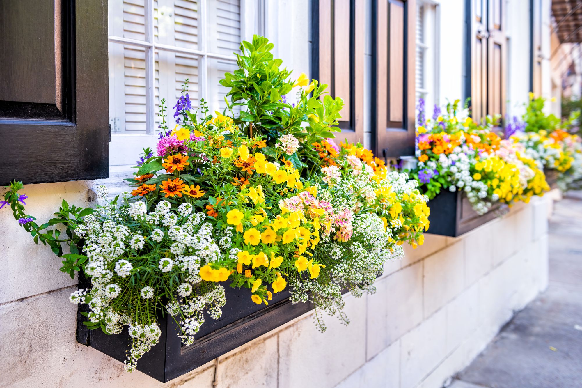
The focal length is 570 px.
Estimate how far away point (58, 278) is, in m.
1.33
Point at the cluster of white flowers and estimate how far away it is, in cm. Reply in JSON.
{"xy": [125, 262], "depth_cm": 113.7}
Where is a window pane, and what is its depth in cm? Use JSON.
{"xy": [127, 88], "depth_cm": 158.0}
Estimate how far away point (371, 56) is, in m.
2.30
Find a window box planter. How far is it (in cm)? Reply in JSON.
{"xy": [207, 339], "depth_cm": 130.7}
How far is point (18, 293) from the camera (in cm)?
126.7
